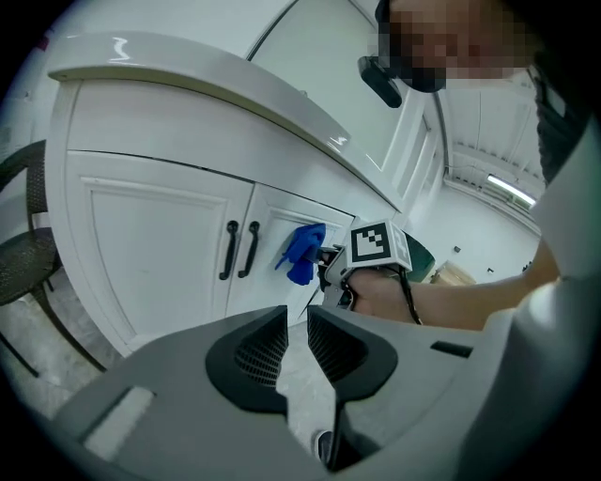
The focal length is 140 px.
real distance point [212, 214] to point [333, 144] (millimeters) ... 222
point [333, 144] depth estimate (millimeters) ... 206
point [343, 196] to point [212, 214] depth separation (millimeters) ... 123
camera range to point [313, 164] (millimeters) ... 231
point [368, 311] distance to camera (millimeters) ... 179
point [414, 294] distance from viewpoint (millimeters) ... 142
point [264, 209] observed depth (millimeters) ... 230
